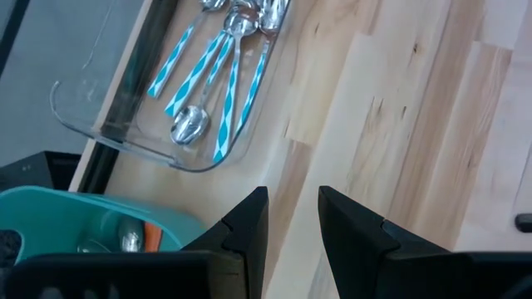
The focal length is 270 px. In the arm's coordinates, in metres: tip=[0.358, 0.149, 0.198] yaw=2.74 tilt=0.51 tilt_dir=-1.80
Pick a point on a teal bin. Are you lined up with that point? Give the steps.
Teal bin: pixel (56, 217)
Spot straight below the gripper: (295, 196)
Error right in the image ≈ -0.236 m
Error up in the image ≈ -0.020 m
Image right, in the arm's axes = (cos(yaw), sin(yaw)) = (cos(2.74), sin(2.74)) = (-0.920, 0.391)
Image up, in the arm's axes = (-sin(yaw), cos(yaw)) = (-0.391, -0.920)
Move = error right × image right + error up × image up = -0.236 × (-0.920, 0.391) + (-0.020) × (-0.391, -0.920) = (0.225, -0.074) m
New position = tip + move = (0.358, 0.149) + (0.225, -0.074) = (0.583, 0.075) m
Distance to move = √(0.225² + (-0.074)²) = 0.237 m
Lined up (within 0.02 m)? 0.237 ≥ 0.02, so no
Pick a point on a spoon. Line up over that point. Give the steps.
Spoon: pixel (241, 24)
Spot straight below the gripper: (295, 196)
Error right in the image ≈ -0.059 m
Error up in the image ≈ 0.200 m
Image right, in the arm's axes = (cos(yaw), sin(yaw)) = (cos(2.74), sin(2.74)) = (-0.920, 0.391)
Image up, in the arm's axes = (-sin(yaw), cos(yaw)) = (-0.391, -0.920)
Move = error right × image right + error up × image up = -0.059 × (-0.920, 0.391) + 0.200 × (-0.391, -0.920) = (-0.024, -0.207) m
New position = tip + move = (0.358, 0.149) + (-0.024, -0.207) = (0.334, -0.058) m
Distance to move = √((-0.024)² + (-0.207)²) = 0.208 m
Lined up already (within 0.02 m)? 0.208 ≥ 0.02, so no
